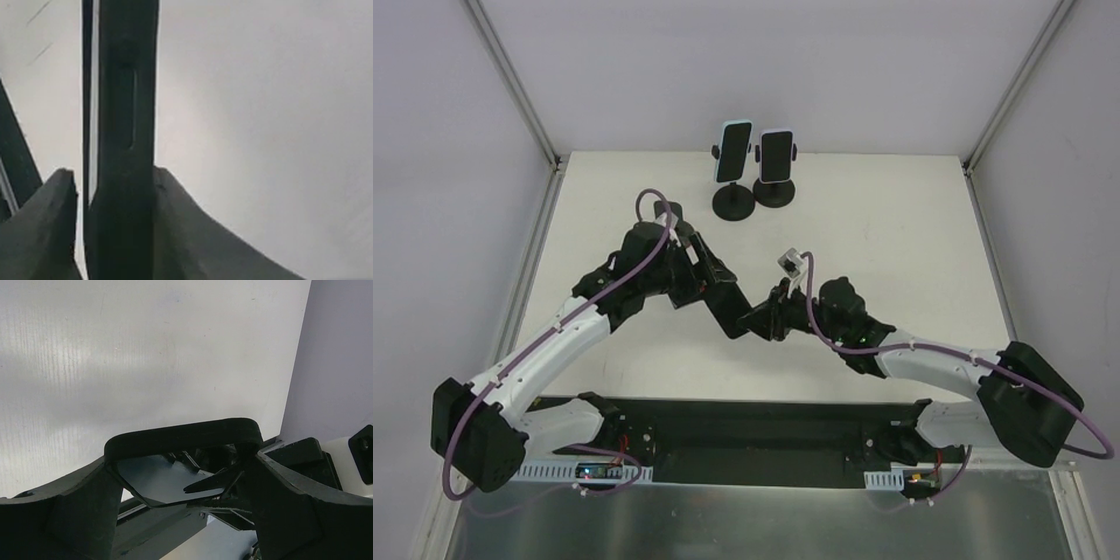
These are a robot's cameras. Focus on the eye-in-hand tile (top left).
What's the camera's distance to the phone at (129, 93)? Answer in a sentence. Along the camera's viewing axis, the phone at (129, 93) is 110 millimeters out.
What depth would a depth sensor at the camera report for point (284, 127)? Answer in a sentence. From the lens, point (284, 127) is about 305 millimeters away.
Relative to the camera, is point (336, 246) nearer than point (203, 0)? Yes
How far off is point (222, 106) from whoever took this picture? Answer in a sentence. Looking through the camera, point (222, 106) is about 328 millimeters away.
